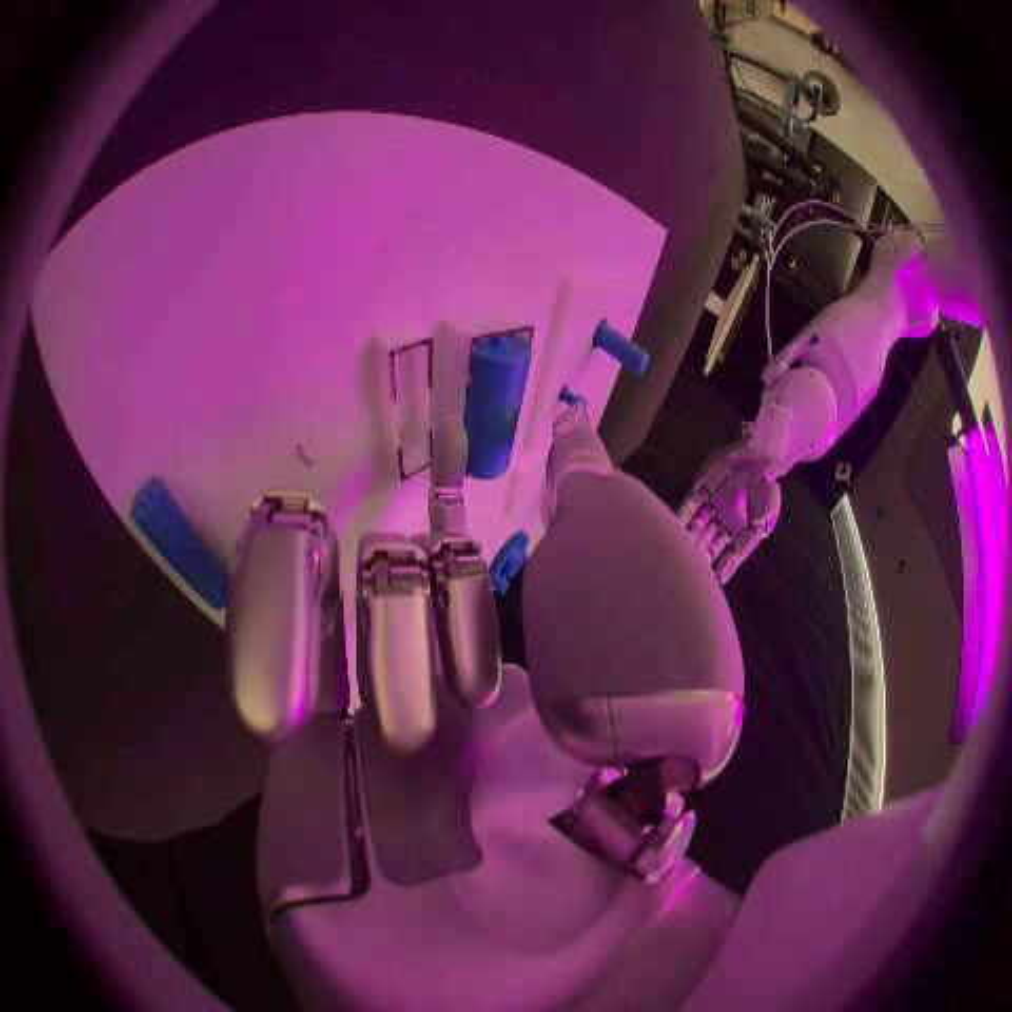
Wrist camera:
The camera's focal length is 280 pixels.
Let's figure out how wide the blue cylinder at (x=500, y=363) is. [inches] Just about 1.0 inches.
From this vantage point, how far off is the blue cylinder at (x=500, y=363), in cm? Roughly 11.8 centimetres from the viewpoint.
